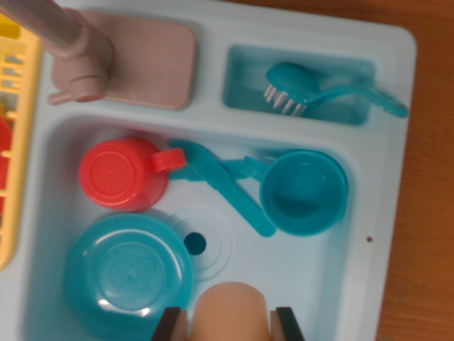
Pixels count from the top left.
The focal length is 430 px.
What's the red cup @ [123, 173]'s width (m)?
0.064 m

